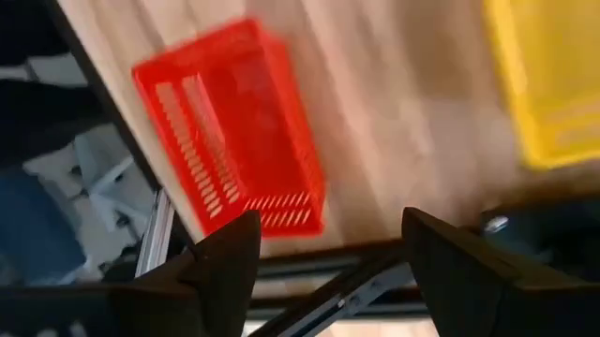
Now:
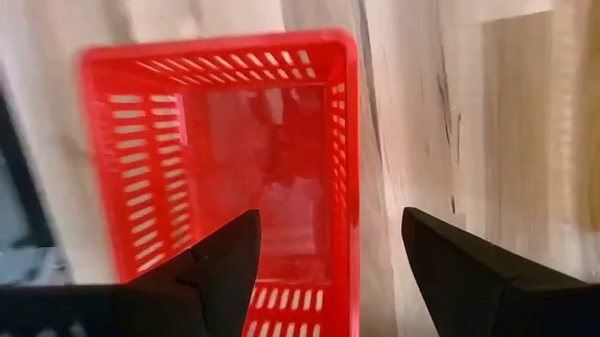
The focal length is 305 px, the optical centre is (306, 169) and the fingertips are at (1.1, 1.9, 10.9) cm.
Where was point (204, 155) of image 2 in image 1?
[218, 111]
